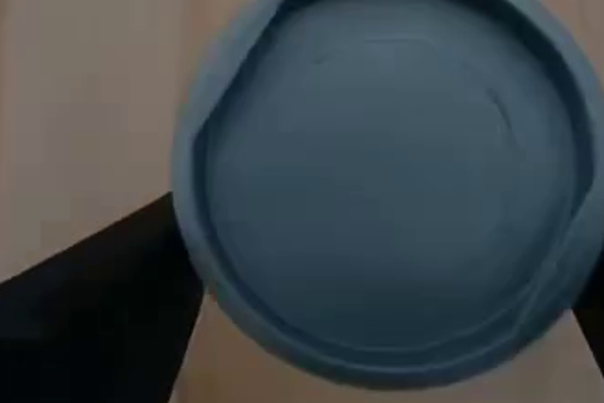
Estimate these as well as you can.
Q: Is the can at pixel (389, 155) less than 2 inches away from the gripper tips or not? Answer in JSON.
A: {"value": true}
